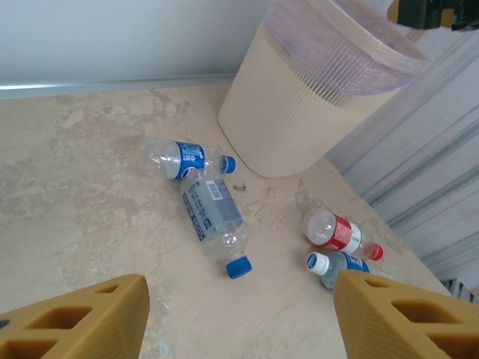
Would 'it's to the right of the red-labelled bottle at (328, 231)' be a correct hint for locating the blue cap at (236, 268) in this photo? No
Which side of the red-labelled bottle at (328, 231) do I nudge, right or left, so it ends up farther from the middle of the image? Left
